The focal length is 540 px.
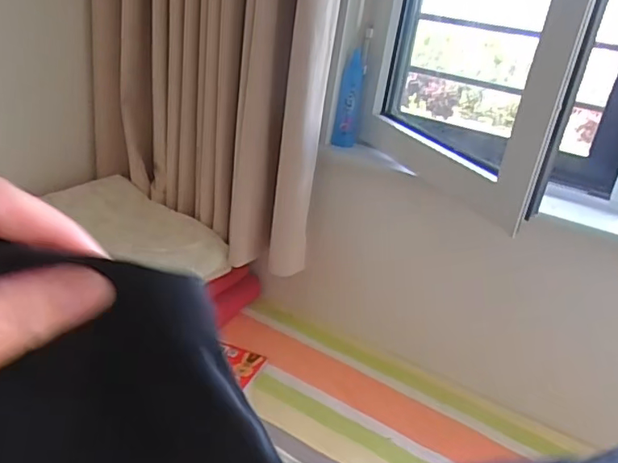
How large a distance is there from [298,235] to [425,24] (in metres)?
0.829

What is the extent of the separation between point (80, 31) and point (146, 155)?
12.97 inches

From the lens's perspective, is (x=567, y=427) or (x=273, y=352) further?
(x=273, y=352)

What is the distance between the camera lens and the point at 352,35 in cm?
119.9

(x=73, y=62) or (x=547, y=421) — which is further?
(x=73, y=62)

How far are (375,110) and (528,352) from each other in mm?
635

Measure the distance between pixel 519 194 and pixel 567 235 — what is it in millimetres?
373

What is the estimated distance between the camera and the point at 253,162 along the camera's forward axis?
1.159 meters

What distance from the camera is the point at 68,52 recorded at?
1.301 metres

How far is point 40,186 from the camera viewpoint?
1.333 m

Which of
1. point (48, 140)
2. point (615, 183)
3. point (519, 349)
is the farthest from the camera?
point (48, 140)

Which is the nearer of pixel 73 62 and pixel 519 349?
pixel 519 349

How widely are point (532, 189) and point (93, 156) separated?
112.8cm

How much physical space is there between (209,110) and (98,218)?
0.437 m

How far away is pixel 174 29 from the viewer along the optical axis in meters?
1.198

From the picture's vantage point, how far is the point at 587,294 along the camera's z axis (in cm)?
111.4

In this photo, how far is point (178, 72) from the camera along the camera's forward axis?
123.3cm

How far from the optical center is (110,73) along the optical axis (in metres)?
1.396

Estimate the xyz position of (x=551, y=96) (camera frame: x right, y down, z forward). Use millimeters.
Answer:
(340, -190, 755)

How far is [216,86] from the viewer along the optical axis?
118.0 cm

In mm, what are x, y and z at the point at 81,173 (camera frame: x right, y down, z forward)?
(-604, -154, 1433)

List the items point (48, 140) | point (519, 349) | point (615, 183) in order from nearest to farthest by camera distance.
1. point (615, 183)
2. point (519, 349)
3. point (48, 140)

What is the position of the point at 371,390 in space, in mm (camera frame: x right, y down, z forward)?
(141, 358, 1215)
